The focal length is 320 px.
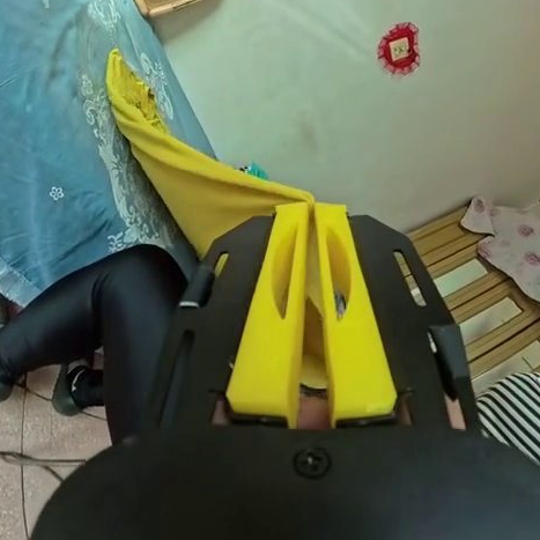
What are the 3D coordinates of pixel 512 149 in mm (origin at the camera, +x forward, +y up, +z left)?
(2053, 936, -2002)

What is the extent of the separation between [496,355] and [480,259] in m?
0.775

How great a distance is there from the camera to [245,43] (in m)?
1.261

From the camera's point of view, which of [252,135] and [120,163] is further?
[252,135]

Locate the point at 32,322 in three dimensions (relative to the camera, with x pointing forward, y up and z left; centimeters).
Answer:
(58.1, -12.5, 49.2)

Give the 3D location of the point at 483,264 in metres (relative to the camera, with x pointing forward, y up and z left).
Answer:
(2.125, -0.006, -1.616)

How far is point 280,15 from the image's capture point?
1.178 meters

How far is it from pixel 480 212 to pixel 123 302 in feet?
8.993

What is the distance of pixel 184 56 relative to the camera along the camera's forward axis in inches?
49.40

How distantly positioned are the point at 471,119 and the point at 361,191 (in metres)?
0.950

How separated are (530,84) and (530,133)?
49.2cm

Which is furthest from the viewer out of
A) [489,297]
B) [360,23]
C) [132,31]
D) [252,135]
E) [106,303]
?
[489,297]

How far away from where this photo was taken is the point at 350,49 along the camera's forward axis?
4.412ft

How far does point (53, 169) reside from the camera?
46.7 centimetres

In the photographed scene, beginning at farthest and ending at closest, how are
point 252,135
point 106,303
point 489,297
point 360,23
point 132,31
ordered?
point 489,297 → point 252,135 → point 360,23 → point 132,31 → point 106,303

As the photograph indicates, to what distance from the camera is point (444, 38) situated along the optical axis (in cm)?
132.4

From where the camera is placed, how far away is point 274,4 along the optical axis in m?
1.133

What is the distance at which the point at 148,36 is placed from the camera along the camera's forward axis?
1009 mm

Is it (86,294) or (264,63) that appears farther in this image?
(264,63)

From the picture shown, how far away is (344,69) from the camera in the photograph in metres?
1.431

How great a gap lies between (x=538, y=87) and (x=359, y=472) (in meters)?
2.871

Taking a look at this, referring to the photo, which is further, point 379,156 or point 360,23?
point 379,156

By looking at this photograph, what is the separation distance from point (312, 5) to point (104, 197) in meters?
1.327
